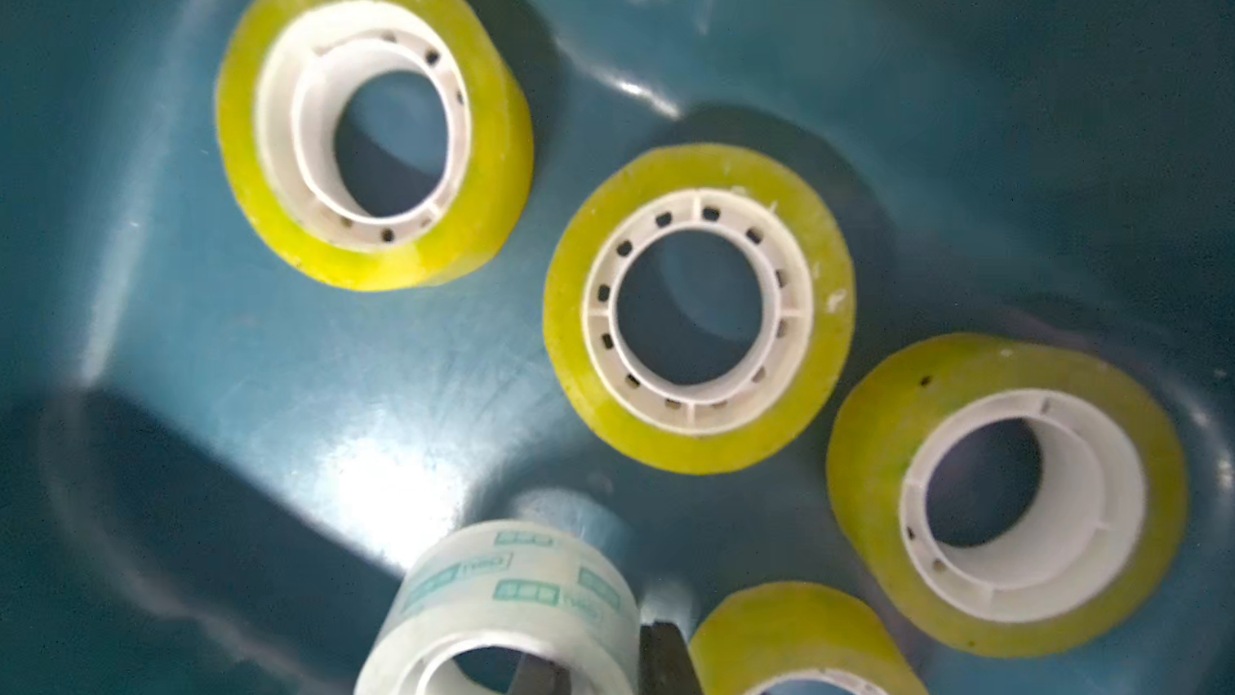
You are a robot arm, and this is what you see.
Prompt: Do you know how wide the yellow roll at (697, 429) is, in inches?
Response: Roughly 1.9 inches.

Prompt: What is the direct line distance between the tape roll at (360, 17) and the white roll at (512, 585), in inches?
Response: They're about 3.5 inches apart.

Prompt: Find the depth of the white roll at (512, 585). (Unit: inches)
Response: Looks like 3.4 inches.

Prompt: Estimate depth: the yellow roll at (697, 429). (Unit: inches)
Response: 3.5 inches, roughly.

